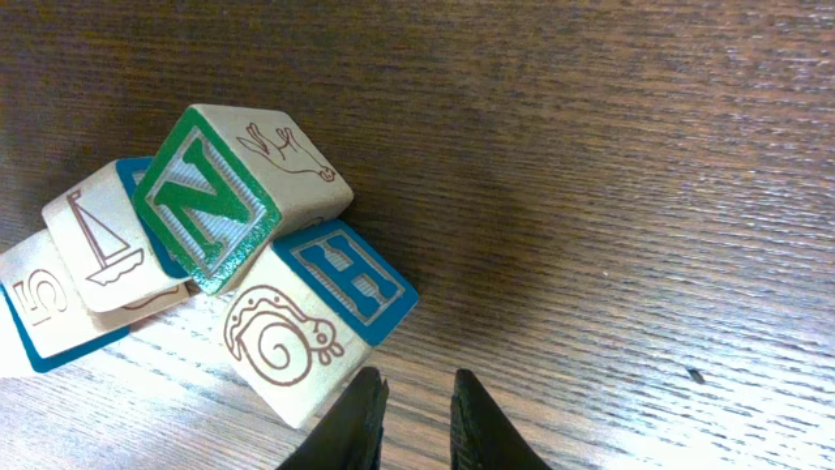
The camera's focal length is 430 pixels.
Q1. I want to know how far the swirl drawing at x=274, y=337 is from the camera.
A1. 8.8 centimeters, roughly.

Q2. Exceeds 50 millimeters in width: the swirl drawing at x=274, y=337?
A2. nope

